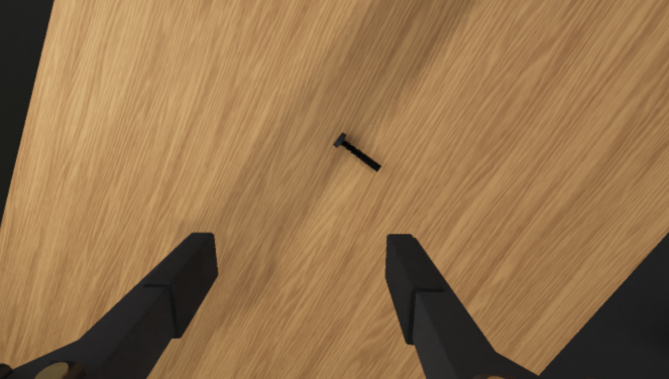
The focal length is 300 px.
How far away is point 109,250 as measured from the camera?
1.409 ft

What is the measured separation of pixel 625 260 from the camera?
0.373 metres

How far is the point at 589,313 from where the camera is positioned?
1.288 ft

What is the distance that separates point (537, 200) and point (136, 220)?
0.510 metres

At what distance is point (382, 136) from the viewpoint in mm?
357

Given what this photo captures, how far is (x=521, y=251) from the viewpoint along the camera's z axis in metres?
0.380

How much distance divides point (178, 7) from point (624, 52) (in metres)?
0.480

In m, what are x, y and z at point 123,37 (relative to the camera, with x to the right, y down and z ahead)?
(-0.266, -0.192, 0.348)

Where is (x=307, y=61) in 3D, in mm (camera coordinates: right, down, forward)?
(-33, -149, 340)

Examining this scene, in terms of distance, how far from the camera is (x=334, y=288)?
413 mm

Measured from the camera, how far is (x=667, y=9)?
1.003 ft

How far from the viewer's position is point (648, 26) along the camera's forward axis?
0.310 meters

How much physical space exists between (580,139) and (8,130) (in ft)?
6.875

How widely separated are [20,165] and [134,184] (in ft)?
0.610
